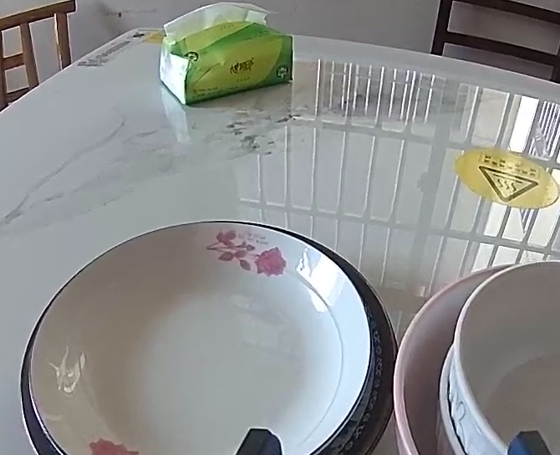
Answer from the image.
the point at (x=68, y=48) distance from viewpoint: 131.1 cm.
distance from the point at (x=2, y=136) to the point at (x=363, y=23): 91.3 cm.
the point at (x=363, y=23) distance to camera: 117.0 cm.
